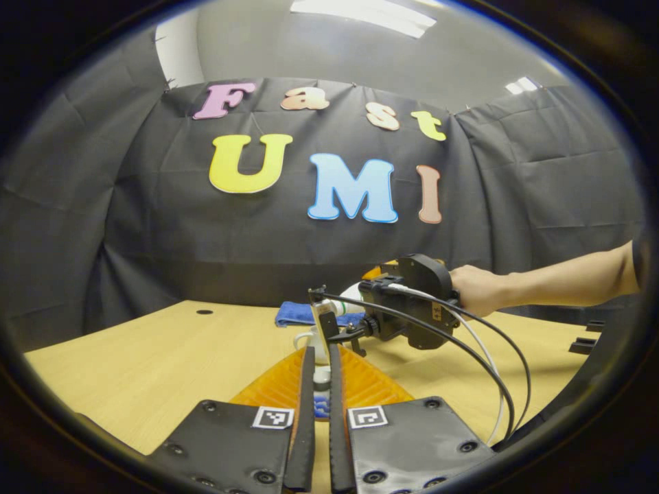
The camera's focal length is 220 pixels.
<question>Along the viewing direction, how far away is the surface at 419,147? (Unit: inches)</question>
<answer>40.2 inches from the camera.</answer>
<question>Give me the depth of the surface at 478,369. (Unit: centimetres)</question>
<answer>Estimated at 27.8 centimetres.</answer>
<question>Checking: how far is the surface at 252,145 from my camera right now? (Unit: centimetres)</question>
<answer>That's 83.7 centimetres.</answer>
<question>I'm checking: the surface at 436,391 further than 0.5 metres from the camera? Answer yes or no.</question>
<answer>no</answer>
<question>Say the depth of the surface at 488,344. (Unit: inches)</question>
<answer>That's 14.9 inches.</answer>
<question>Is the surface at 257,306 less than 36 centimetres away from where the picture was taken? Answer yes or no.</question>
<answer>no</answer>
